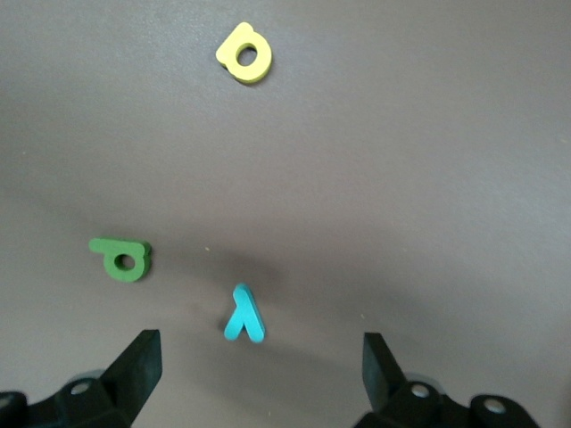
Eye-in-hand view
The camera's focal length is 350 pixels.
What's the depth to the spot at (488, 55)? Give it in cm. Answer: Around 18.4 centimeters.
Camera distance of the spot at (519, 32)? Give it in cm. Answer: Around 18.2 centimeters.
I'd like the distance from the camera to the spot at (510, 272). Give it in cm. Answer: Around 20.3 centimeters.
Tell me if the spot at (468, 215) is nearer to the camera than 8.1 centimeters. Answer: No.
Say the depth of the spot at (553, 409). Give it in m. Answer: Around 0.217 meters.
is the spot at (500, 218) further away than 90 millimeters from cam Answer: Yes.
